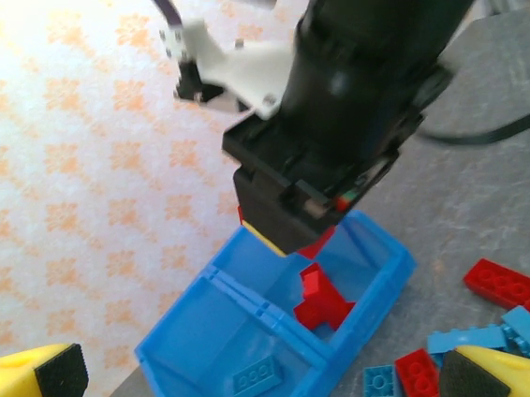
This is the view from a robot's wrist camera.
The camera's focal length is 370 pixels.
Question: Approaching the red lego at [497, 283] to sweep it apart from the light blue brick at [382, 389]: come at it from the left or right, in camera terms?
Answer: left

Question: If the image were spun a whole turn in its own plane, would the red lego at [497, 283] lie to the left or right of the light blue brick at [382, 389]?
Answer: right

